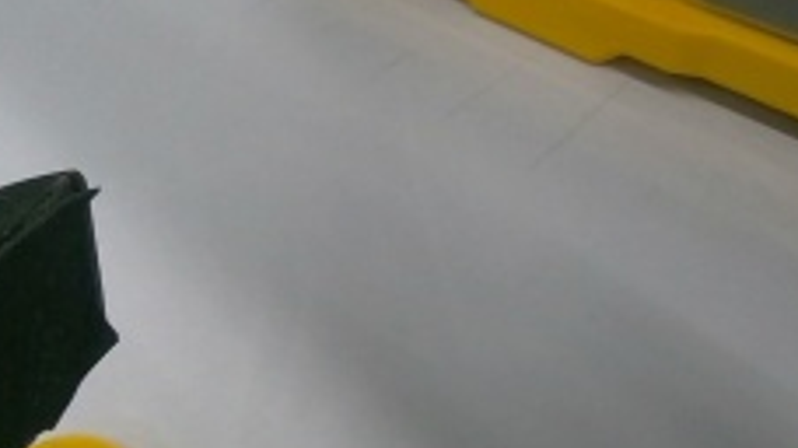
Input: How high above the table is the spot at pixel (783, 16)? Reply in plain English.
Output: Its height is 3.3 centimeters.
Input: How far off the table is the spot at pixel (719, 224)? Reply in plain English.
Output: Its height is 0.0 centimeters.
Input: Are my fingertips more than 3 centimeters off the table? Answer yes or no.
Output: Yes
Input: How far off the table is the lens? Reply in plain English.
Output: It's 14.2 centimeters up.
